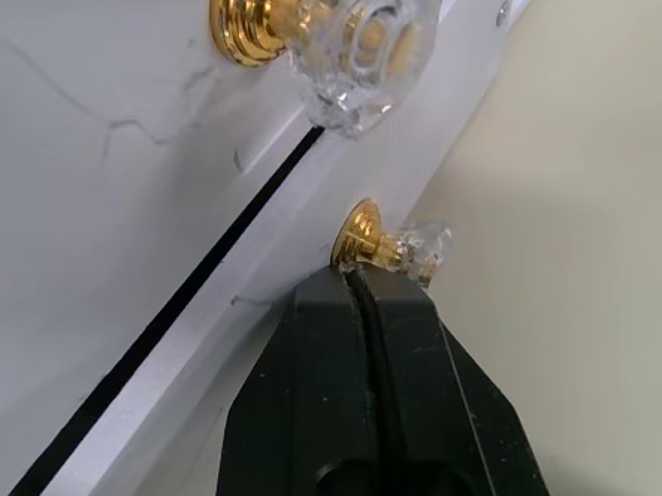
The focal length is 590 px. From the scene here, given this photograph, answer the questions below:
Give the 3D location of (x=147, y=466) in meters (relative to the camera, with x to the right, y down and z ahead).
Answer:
(-0.024, 0.029, 0.076)

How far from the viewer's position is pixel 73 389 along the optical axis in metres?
0.068

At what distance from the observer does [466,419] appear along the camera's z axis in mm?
63

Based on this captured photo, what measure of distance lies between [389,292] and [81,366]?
0.135 feet

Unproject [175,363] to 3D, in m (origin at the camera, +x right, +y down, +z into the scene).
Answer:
(-0.020, 0.015, 0.074)

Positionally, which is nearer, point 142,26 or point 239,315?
point 142,26

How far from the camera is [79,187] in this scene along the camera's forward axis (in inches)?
2.23

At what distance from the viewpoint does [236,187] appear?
0.078 metres

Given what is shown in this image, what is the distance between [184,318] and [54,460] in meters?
0.023

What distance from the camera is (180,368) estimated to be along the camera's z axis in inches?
2.90

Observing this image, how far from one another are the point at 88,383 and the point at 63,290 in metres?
0.015

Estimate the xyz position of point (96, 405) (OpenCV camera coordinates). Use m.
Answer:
(-0.030, 0.020, 0.072)

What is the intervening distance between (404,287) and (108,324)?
41mm

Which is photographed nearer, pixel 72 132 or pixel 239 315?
pixel 72 132

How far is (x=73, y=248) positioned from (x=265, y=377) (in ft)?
0.089

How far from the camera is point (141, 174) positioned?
0.062 m

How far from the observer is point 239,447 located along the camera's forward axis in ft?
0.207

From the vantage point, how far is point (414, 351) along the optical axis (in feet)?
0.230

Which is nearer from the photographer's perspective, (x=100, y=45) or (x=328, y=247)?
(x=100, y=45)

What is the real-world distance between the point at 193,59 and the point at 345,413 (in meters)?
0.041

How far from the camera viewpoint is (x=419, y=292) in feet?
0.276
